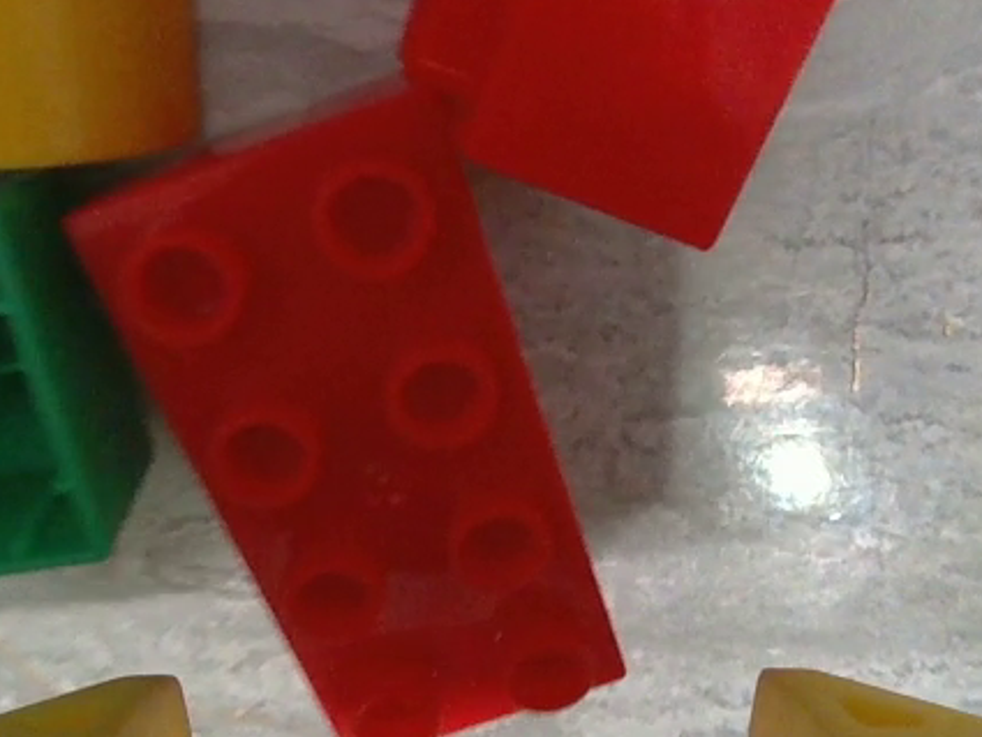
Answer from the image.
you're the gripper. is the red brick seen at (373, 430) less than 0.05 metres from your fingertips?
=> Yep.
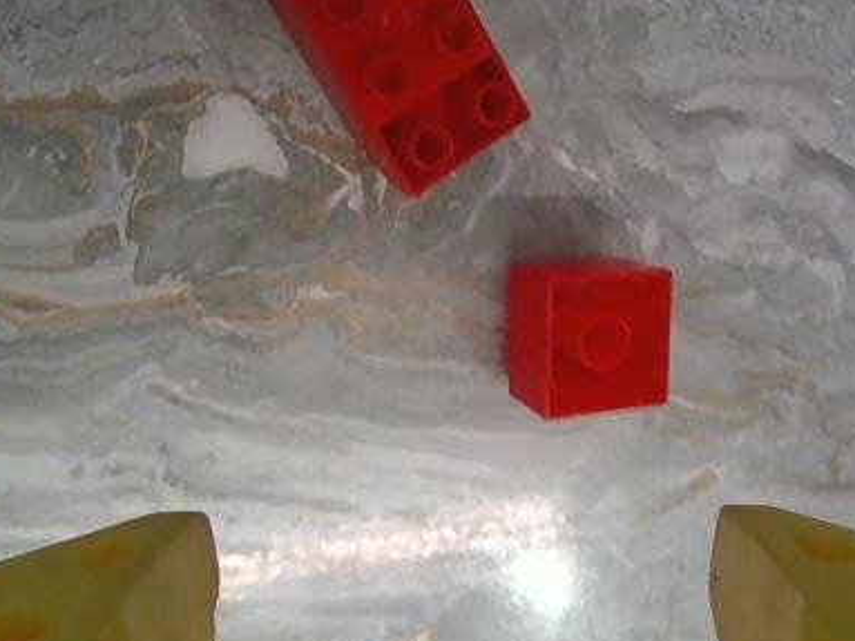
you're the gripper. is the long red brick seen at (382, 16) less than 0.21 metres from your fingertips?
=> Yep.
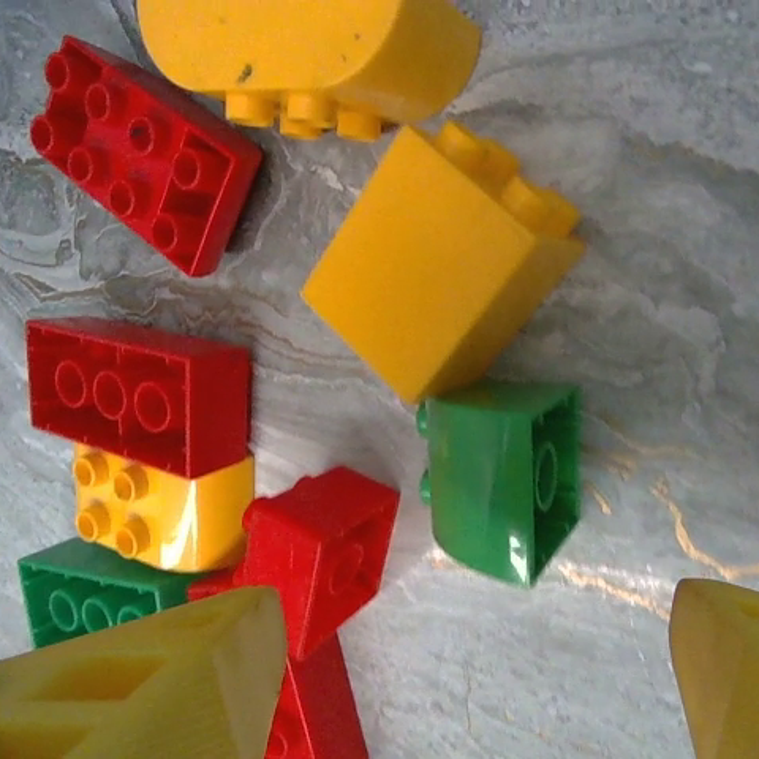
you're the gripper. is the green lego less than 0.04 metres from your fingertips?
=> Yep.
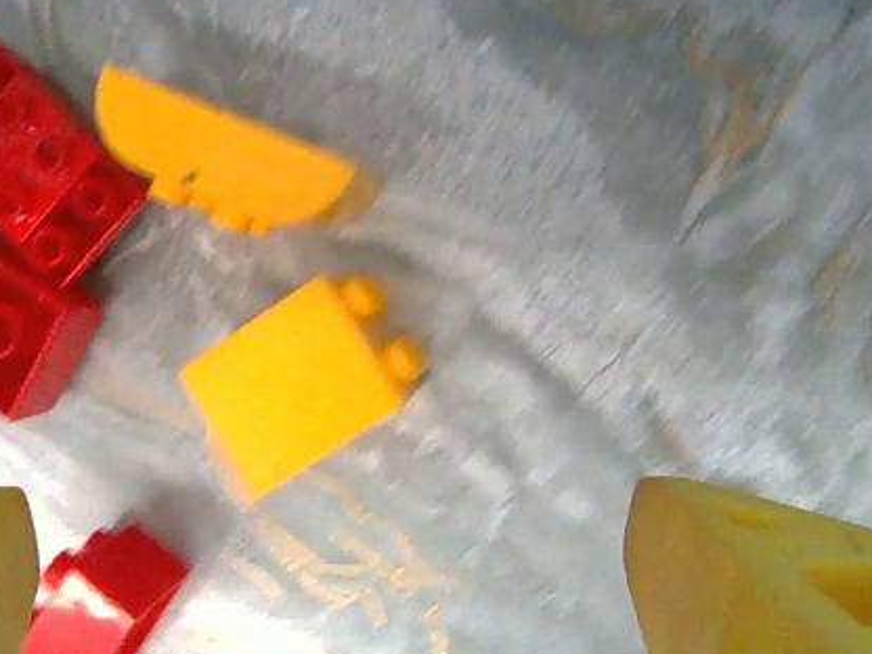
you're the gripper. is the yellow brick less than 0.2 metres from your fingertips?
=> Yep.
